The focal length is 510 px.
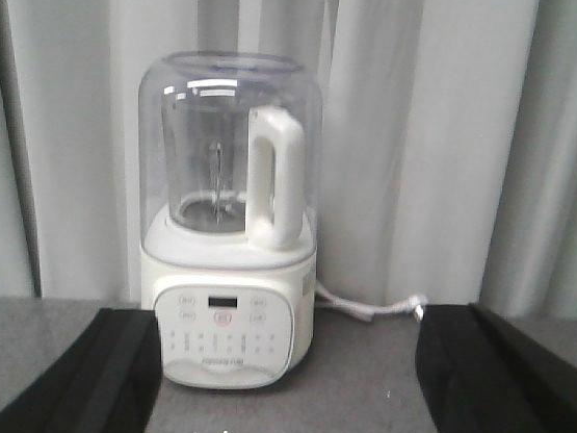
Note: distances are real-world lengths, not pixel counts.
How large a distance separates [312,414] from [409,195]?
0.316m

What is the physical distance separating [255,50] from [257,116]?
14.7 cm

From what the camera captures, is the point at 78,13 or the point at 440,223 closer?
the point at 78,13

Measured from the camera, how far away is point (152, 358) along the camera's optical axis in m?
0.102

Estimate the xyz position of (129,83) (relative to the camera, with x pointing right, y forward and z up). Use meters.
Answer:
(-0.196, 0.636, 0.164)

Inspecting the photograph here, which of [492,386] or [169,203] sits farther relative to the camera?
[169,203]

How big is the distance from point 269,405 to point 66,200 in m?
0.376

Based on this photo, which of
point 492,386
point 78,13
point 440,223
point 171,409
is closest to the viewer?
point 492,386

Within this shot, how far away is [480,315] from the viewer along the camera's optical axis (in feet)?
0.341

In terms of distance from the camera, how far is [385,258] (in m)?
0.738

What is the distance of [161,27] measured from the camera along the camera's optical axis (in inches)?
23.73

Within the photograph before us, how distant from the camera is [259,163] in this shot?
1.762 feet

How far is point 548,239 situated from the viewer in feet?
2.382

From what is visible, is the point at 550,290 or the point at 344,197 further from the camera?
the point at 550,290

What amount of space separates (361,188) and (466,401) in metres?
0.621

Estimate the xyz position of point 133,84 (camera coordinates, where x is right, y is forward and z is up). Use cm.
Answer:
(-19.1, 63.4, 16.3)

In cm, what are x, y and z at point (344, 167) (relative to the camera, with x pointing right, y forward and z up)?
(7.5, 67.9, 6.6)

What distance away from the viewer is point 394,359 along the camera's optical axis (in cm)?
66.2

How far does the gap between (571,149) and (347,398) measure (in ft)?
1.419

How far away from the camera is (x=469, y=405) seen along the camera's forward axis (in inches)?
3.13

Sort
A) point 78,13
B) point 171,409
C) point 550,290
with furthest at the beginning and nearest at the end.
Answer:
point 550,290 → point 78,13 → point 171,409

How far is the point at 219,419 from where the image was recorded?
1.839ft

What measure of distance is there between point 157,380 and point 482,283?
0.730m
